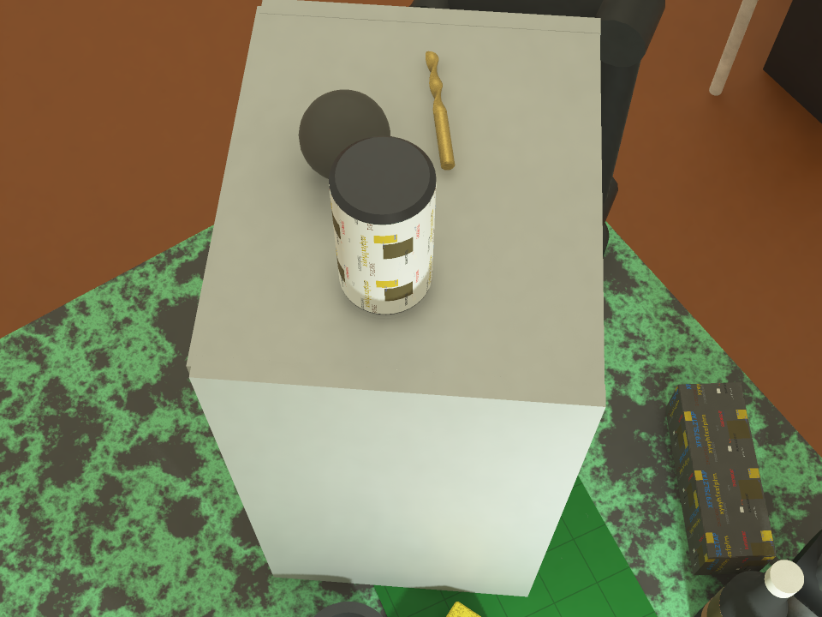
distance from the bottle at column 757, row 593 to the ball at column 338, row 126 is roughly fifty-nine centimetres
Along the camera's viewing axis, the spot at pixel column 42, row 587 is one hundred sixteen centimetres out.
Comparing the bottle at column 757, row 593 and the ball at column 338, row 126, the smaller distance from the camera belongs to the ball.
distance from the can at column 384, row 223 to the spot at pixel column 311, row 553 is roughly fifty-four centimetres
